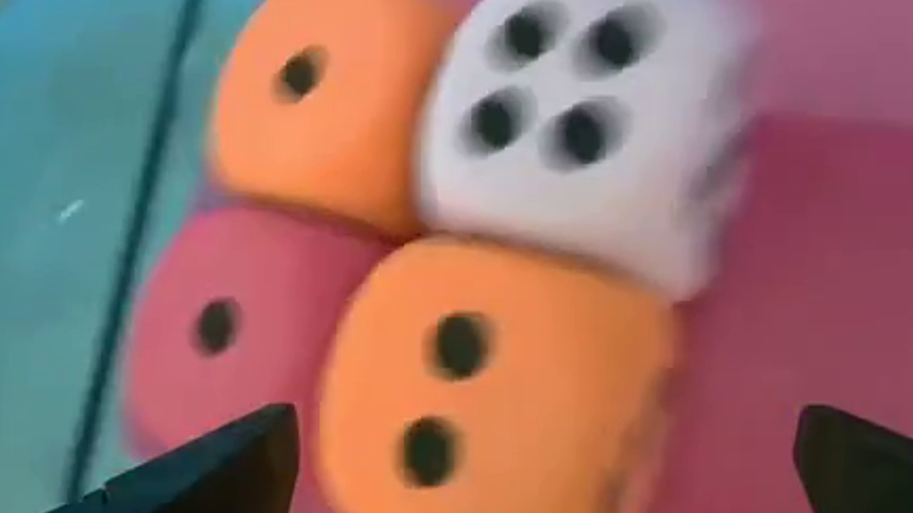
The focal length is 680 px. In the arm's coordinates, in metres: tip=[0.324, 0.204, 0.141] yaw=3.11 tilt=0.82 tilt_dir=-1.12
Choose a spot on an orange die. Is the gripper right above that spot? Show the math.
Orange die: pixel (501, 362)
Spot straight below the gripper: (616, 468)
Offset right in the picture ≈ -0.023 m
Offset up in the picture ≈ 0.024 m
Picture right, in the arm's axes = (cos(yaw), sin(yaw)) = (cos(3.11), sin(3.11)) = (-1.000, 0.032)
Picture up, in the arm's axes = (-sin(yaw), cos(yaw)) = (-0.032, -1.000)
Move = offset right × picture right + offset up × picture up = -0.023 × (-1.000, 0.032) + 0.024 × (-0.032, -1.000) = (0.022, -0.025) m
Target = tip + move = (0.324, 0.204) + (0.022, -0.025) = (0.346, 0.179) m
Distance to move = √(0.022² + (-0.025)²) = 0.033 m
Lined up (within 0.02 m)? 0.033 ≥ 0.02, so no
